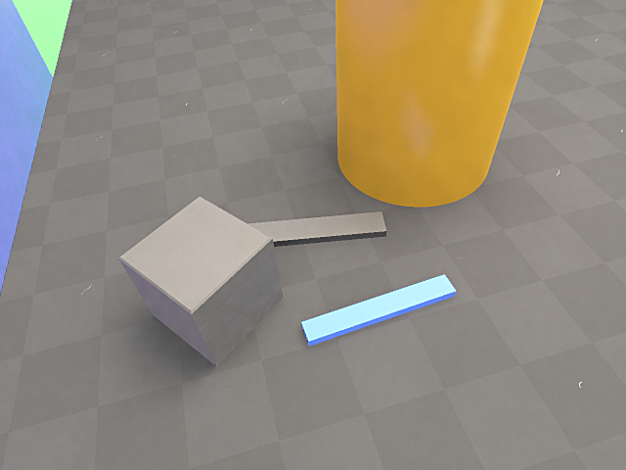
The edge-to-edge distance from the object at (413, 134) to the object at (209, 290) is 115 mm.
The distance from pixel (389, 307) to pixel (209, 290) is 114 mm.
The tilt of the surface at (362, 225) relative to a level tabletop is 0°.
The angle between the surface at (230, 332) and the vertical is 0°.
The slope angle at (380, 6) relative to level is 90°.
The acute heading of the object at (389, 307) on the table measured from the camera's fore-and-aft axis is 74°.
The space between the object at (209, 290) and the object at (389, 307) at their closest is 24 mm.
